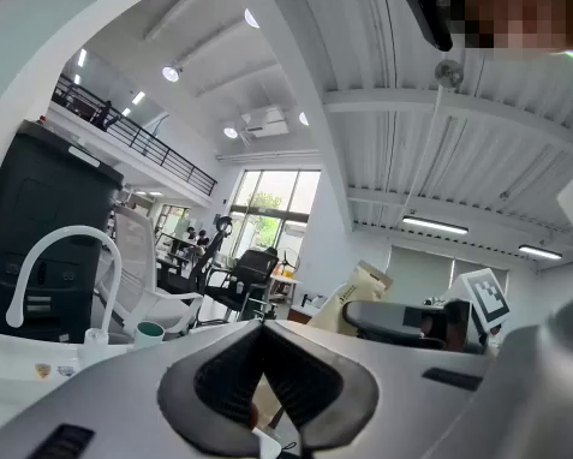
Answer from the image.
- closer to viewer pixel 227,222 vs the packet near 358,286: packet near 358,286
